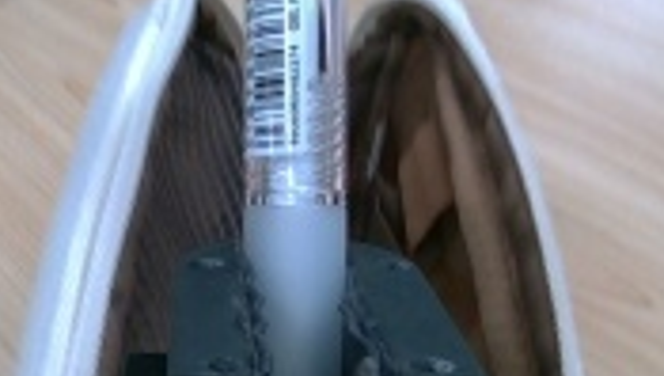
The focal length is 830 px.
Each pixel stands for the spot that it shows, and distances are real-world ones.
Input: The spot at pixel (620,39) to the spot at pixel (559,222), how far? Answer in a sentence.
Output: The direct distance between the spot at pixel (620,39) and the spot at pixel (559,222) works out to 12.2 cm.
Input: Need the closer of the pen and the spot at pixel (552,28) to the camera. Answer in a sentence. (Use "absent" if it's out of view.)
Output: Out of the pen and the spot at pixel (552,28), closest to the camera is the pen.
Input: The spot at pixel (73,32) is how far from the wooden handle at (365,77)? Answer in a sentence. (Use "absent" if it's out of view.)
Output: absent
Input: Work out how far the spot at pixel (51,146) is from the camera's viewpoint. Answer in a sentence.
Output: The distance between the camera and the spot at pixel (51,146) comes out to 32.4 cm.
